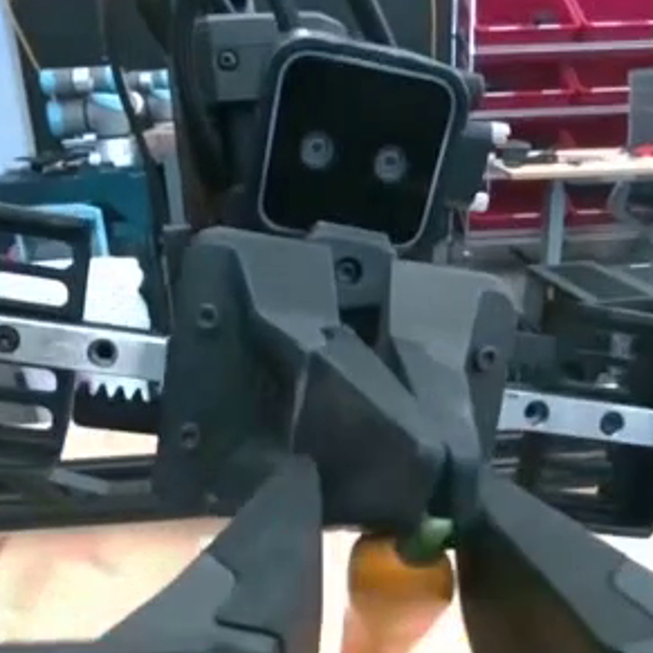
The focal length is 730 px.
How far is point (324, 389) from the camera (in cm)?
11.3
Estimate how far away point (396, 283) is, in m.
0.149
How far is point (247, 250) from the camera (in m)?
0.145
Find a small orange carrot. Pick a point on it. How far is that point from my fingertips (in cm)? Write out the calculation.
Where the fingertips would meet: at (401, 492), depth ~ 10.9 cm
Small orange carrot: at (402, 573), depth ~ 9.8 cm
Forward = object depth - fingertip depth = 9.8 - 10.9 = -1.1 cm
Right of the fingertips ~ -0.1 cm
Down from the fingertips ~ 0.9 cm
Straight-line distance = sqrt(forward**2 + right**2 + down**2) = sqrt((-1.1)**2 + (-0.1)**2 + 0.9**2) = 1.4 cm
